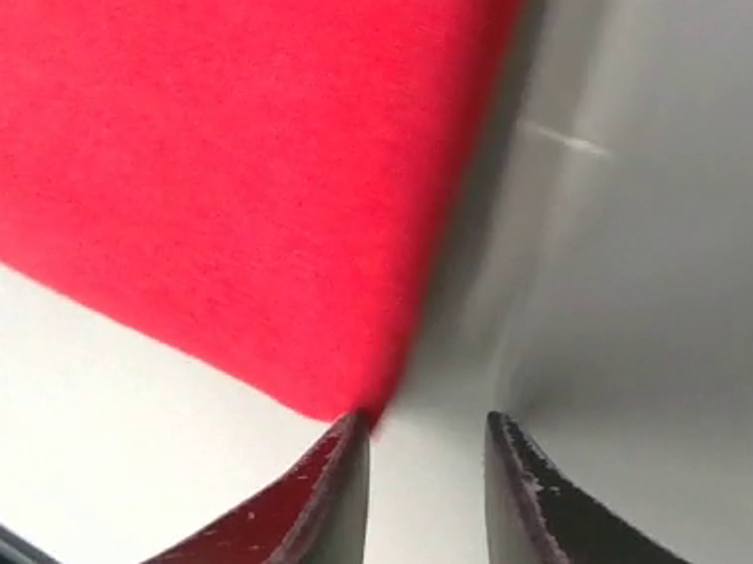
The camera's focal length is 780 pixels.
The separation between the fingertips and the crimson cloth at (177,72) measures 82 millimetres.
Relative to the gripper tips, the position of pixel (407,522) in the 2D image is lower.
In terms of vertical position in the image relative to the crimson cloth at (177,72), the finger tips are further down.
